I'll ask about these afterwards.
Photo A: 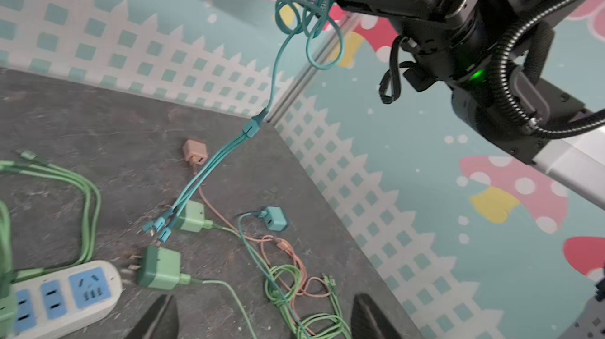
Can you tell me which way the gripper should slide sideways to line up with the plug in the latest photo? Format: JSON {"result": "left"}
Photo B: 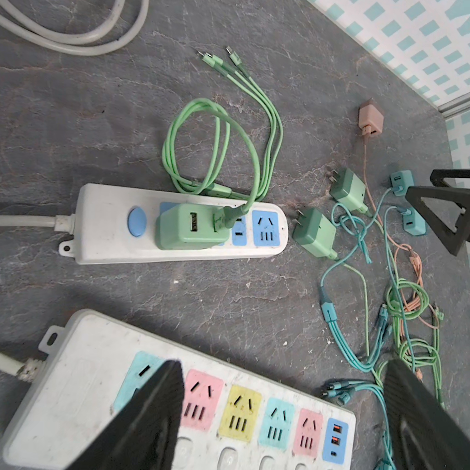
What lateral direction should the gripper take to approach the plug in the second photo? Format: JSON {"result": "right"}
